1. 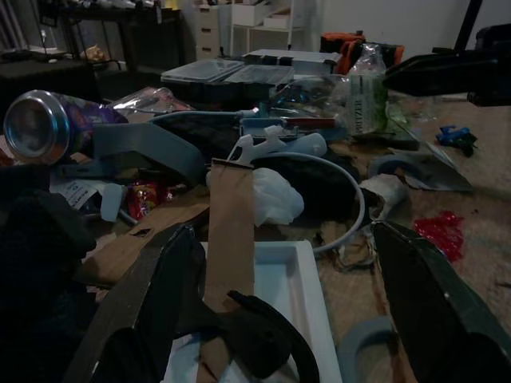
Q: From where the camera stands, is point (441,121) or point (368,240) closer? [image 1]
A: Looks like point (368,240).
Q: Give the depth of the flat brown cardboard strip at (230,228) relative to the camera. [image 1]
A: Looks like 0.204 m.
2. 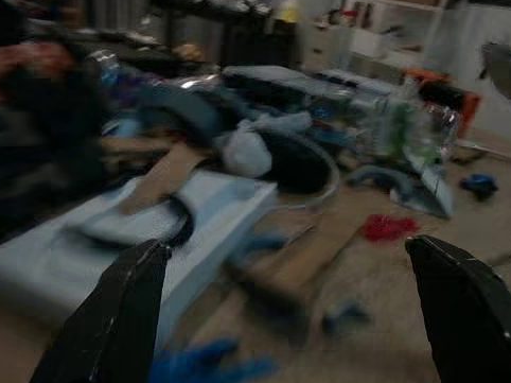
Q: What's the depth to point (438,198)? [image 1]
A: Its depth is about 0.304 m.
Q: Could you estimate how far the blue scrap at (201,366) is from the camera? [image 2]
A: The depth is 0.205 m.
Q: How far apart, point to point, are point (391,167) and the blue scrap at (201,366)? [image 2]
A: Close to 0.358 m.
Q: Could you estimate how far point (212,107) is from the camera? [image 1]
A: I'd estimate 0.368 m.
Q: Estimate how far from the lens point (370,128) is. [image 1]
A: Depth: 0.378 m.
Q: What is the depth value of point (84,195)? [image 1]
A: The camera is 0.259 m from point (84,195).
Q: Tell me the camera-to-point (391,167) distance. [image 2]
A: It's about 0.493 m away.
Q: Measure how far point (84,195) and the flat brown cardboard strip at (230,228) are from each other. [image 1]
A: That's roughly 0.135 m.
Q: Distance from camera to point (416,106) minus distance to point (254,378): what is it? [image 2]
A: About 0.302 m further away.
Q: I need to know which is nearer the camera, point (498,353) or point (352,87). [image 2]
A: I'd say point (498,353).
